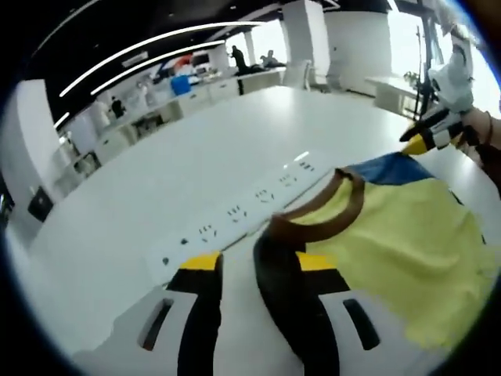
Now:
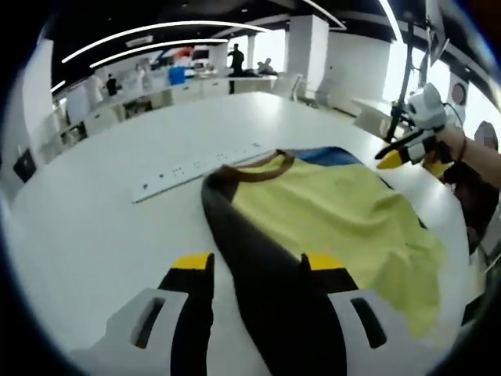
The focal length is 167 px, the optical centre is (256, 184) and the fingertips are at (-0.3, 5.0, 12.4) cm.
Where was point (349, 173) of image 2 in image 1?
[423, 192]
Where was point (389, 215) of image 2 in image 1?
[463, 242]
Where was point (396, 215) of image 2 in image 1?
[468, 238]
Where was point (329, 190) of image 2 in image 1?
[408, 224]
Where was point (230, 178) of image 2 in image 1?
[291, 240]
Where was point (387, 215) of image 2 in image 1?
[461, 243]
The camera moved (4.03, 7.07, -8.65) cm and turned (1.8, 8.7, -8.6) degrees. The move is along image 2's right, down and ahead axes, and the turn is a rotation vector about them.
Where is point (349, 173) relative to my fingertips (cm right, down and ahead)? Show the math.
Same point in image 1: (423, 192)
Lens distortion: too large to triangulate
Depth by eye ≈ 27.3 cm
Right of the camera ≈ 17.1 cm
Down from the camera ≈ -2.1 cm
From the fingertips = (right, down, depth) − fingertips = (17.1, -2.1, 27.3) − (-0.3, 5.0, 12.4) = (17.4, -7.1, 14.9) cm
Would the fingertips close on that exact spot? no
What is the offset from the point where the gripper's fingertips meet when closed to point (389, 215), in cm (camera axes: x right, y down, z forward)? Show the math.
Same point in image 1: (463, 242)
Lens distortion: too large to triangulate
Depth by eye ≈ 18.6 cm
Right of the camera ≈ 19.7 cm
Down from the camera ≈ 4.6 cm
From the fingertips = (right, down, depth) − fingertips = (19.7, 4.6, 18.6) − (-0.3, 5.0, 12.4) = (20.0, -0.4, 6.2) cm
Would the fingertips close on that exact spot? no
